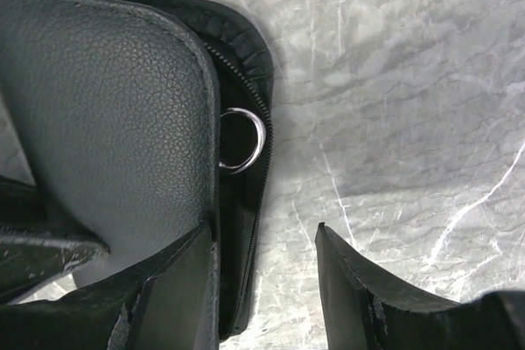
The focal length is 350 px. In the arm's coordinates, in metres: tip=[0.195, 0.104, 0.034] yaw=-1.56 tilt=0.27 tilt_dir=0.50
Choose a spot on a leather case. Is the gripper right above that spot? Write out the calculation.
Leather case: at (117, 80)
Going straight down, the gripper lands at: (271, 196)
Offset right in the picture ≈ -0.050 m
Offset up in the picture ≈ 0.064 m
Picture right, in the arm's axes = (cos(yaw), sin(yaw)) = (cos(-1.56), sin(-1.56)) = (0.011, -1.000)
Picture up, in the arm's axes = (-sin(yaw), cos(yaw)) = (1.000, 0.011)
Move = offset right · picture right + offset up · picture up = -0.050 · (0.011, -1.000) + 0.064 · (1.000, 0.011) = (0.063, 0.051) m
New position = tip + move = (0.195, 0.104) + (0.063, 0.051) = (0.258, 0.155) m
Length of the move = √(0.063² + 0.051²) = 0.081 m
Lined up (within 0.02 m)? 0.081 ≥ 0.02, so no
